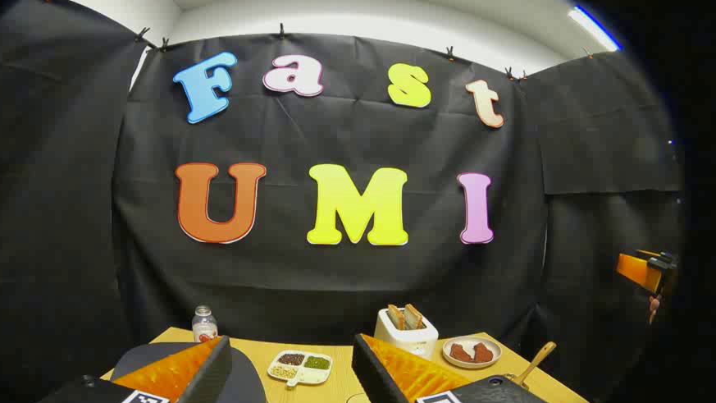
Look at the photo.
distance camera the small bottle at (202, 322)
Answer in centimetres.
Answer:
46.9cm, roughly.
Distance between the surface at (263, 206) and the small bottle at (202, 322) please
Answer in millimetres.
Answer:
It comes to 416mm.
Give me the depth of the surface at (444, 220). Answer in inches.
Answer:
That's 33.9in.
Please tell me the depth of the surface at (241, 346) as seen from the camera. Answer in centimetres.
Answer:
Depth: 60.0cm.
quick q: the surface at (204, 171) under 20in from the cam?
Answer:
no
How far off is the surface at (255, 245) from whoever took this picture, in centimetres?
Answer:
Estimated at 71.6cm.
